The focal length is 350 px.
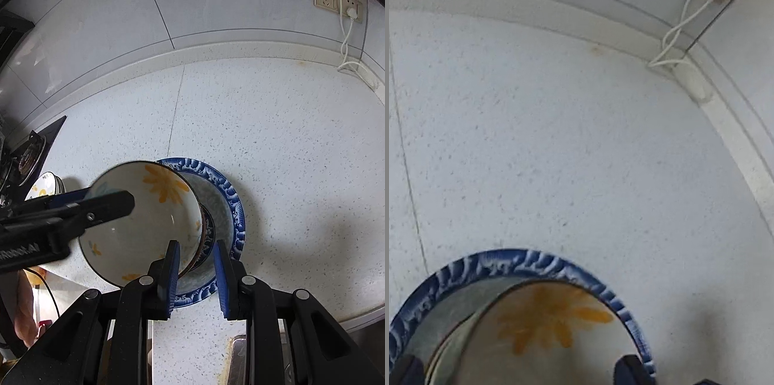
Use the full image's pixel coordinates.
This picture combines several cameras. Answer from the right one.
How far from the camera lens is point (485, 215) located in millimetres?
257

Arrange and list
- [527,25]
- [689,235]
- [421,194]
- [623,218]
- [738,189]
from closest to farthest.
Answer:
[421,194]
[623,218]
[689,235]
[527,25]
[738,189]

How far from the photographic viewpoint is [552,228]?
285mm

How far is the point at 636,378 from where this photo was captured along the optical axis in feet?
0.315

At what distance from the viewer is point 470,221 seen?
24.7 centimetres

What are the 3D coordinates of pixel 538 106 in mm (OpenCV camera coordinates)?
(-44, -94, 371)

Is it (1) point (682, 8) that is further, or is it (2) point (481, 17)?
(1) point (682, 8)

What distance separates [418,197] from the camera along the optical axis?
23.5 centimetres

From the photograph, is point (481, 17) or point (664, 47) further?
point (664, 47)

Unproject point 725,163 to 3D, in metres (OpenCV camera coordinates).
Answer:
(0.252, -0.060, 0.580)

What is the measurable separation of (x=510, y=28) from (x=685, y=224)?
0.345m

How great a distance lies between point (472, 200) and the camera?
0.850ft

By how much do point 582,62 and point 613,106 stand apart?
0.092 meters

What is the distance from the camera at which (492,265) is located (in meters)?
0.187

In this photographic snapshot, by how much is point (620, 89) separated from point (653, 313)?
32.9 cm

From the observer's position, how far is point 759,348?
0.370 meters

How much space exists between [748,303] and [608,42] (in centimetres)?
45.6

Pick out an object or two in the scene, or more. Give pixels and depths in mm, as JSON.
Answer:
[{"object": "blue-rimmed plate", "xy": [525, 262], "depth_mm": 201}]
